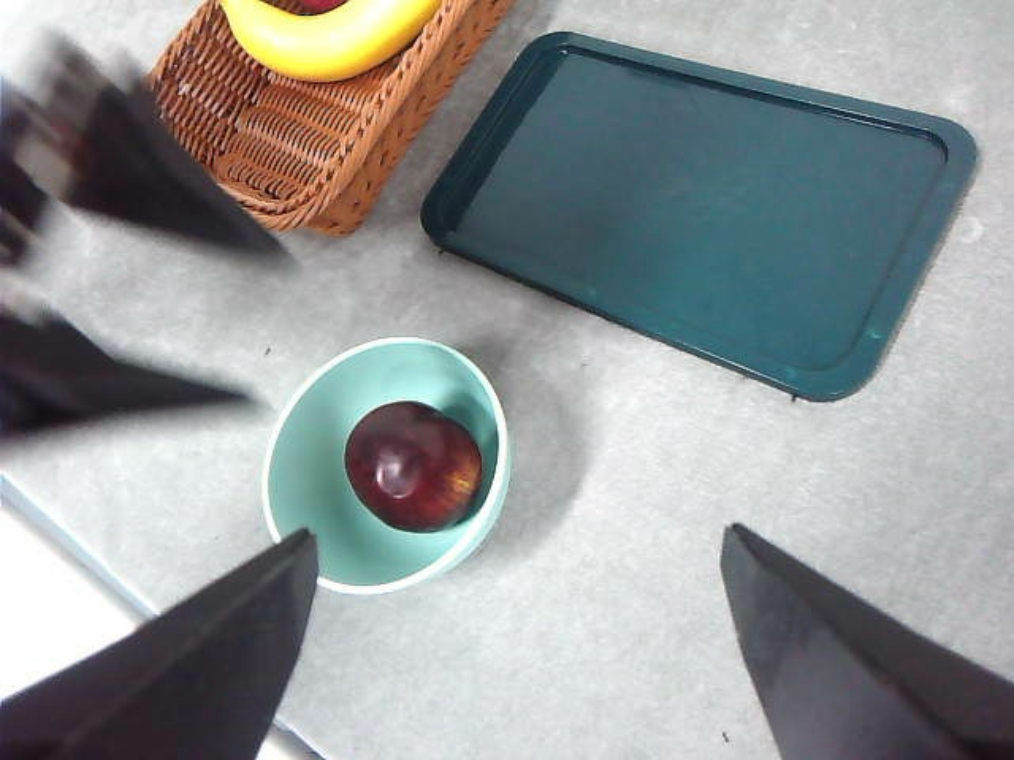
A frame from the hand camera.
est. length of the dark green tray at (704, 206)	271 millimeters.
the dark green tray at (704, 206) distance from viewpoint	384 millimeters.
